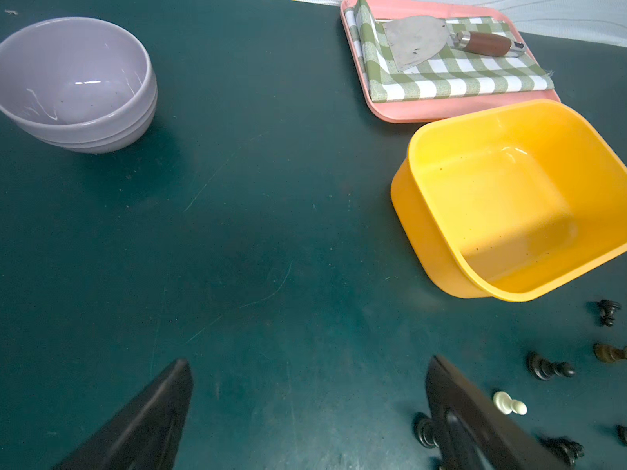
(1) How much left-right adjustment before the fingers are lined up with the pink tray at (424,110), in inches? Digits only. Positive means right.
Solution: 5.9
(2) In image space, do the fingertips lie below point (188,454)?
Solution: No
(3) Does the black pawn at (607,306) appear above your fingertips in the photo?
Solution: Yes
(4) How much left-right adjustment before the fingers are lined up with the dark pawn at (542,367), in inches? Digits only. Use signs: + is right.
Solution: 8.4
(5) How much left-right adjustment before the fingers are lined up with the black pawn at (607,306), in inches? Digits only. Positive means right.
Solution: 12.3
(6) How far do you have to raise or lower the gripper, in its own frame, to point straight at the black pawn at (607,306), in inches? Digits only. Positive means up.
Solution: -4.0
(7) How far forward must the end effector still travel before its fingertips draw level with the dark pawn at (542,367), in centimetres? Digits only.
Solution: 9.8
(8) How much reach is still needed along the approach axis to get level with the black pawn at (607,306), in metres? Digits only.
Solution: 0.147
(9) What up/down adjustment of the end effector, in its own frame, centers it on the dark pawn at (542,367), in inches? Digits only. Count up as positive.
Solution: -5.0
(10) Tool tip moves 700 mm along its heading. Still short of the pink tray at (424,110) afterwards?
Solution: No
